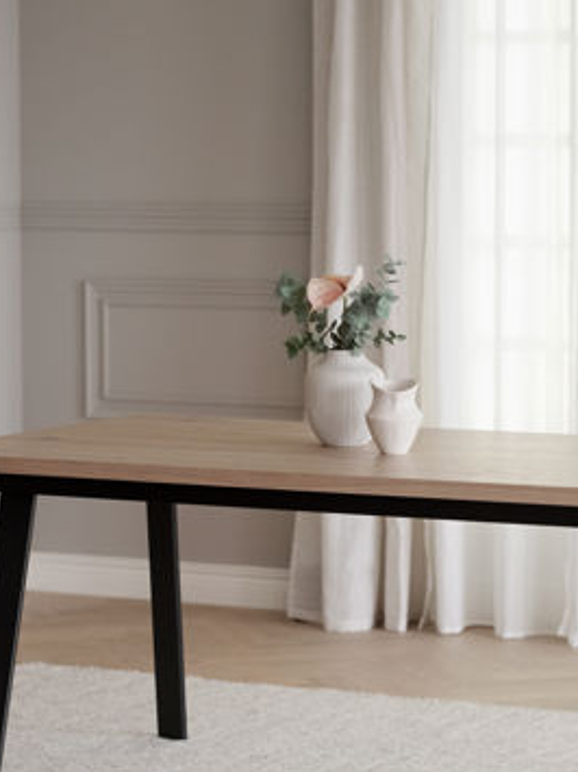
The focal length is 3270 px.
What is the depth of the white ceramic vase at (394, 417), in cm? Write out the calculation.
Edge pixels: (394, 380), (394, 456)
True span ≈ 15.8 cm
Apparent span = 456 - 380 = 76 px
Distance from the camera = focal length · true span / apparent span = 3270 · 15.8 / 76 = 679.8 cm
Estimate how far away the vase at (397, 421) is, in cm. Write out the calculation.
Edge pixels: (394, 380), (394, 456)
True span ≈ 15.7 cm
Apparent span = 456 - 380 = 76 px
Distance from the camera = focal length · true span / apparent span = 3270 · 15.7 / 76 = 675.5 cm
